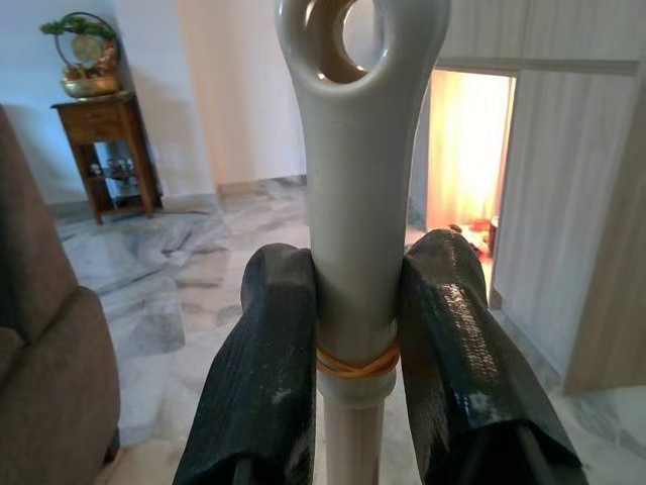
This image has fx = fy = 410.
Is the camera closer to the surface at 349,296 than to the surface at 532,79? Yes or no? Answer: Yes
Which is nearer to the camera, would you say: the surface at 388,353 or the surface at 518,226? Answer: Looking at the surface at 388,353 and the surface at 518,226, what sits nearer the lens is the surface at 388,353.
how far away is the surface at 550,171 from the camera in this shot Answer: The photo places the surface at 550,171 at a depth of 974 mm.
How far off is the surface at 349,296 from the surface at 550,171? Answer: The surface at 550,171 and the surface at 349,296 sit about 1049 mm from each other.
